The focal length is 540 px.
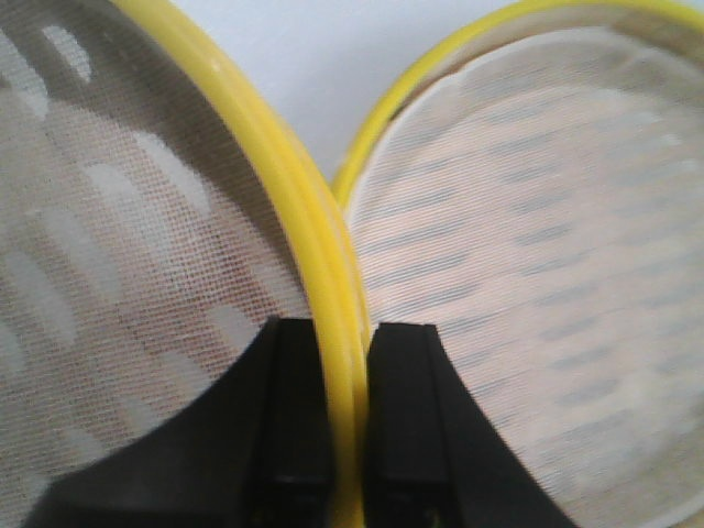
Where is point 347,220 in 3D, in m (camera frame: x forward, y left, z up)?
(0.205, 0.002, 0.007)

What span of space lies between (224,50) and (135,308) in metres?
0.16

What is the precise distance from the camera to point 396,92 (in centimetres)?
20.1

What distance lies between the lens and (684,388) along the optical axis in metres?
0.23

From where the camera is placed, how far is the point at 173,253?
0.14 m

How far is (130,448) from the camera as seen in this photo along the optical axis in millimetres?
72

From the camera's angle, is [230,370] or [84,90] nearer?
[230,370]

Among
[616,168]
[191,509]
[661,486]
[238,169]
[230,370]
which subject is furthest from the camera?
[616,168]

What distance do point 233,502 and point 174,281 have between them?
0.09 metres

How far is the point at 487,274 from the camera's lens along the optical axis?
0.23 meters

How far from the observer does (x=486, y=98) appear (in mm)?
241

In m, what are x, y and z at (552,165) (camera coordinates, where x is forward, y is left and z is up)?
(0.244, -0.090, 0.033)

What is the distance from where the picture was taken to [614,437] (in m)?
0.23

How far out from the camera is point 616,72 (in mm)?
252

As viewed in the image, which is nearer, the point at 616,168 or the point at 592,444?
the point at 592,444

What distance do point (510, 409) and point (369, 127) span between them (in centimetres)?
12.9

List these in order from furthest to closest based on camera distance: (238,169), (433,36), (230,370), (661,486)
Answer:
(433,36) → (661,486) → (238,169) → (230,370)

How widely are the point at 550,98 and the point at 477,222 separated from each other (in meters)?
0.07

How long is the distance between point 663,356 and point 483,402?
8.4 centimetres

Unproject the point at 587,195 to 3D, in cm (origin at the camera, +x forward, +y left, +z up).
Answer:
(24.4, -10.6, 2.0)

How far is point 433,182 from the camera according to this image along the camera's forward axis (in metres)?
0.23

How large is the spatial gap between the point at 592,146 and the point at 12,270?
23.1 cm

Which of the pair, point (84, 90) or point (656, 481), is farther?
point (656, 481)
